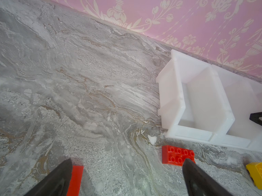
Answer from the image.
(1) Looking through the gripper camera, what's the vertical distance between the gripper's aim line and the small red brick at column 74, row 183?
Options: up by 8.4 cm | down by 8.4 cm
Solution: down by 8.4 cm
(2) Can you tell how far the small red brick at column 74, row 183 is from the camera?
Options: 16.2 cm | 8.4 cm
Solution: 16.2 cm
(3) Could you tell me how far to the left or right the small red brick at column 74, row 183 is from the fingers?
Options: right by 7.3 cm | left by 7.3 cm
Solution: left by 7.3 cm
